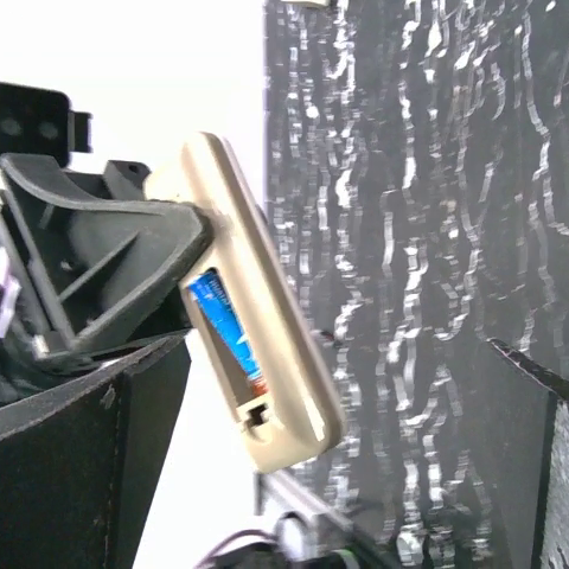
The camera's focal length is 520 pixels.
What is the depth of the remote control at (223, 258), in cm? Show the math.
Actual size ≈ 12.4 cm
Edge pixels: (178, 149), (307, 459)
Size in the image = sqrt((307 - 178)^2 + (459 - 149)^2) = 336 px
Depth = focal length * actual size / size in the image = 520 * 12.4 / 336 = 19.2 cm
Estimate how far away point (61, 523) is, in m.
0.085
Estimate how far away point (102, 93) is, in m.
0.700
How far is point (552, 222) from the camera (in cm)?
31.5
